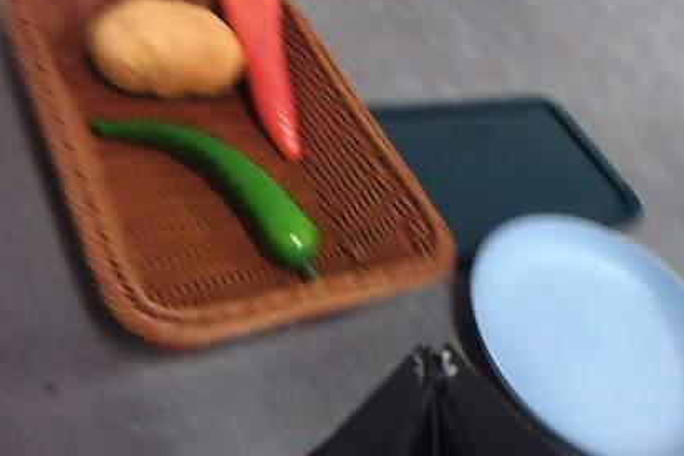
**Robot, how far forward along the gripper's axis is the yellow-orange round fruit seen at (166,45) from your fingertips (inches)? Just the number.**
14.3

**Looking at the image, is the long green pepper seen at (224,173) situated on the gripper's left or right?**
left

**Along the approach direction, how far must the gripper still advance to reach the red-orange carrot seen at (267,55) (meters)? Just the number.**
0.403

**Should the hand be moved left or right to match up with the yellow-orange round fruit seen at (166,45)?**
left

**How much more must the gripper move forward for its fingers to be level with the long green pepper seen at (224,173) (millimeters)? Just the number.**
317

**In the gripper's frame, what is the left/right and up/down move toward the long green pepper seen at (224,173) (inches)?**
5.0 left; 2.4 down

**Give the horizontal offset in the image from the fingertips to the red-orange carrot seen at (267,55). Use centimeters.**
11.4 left

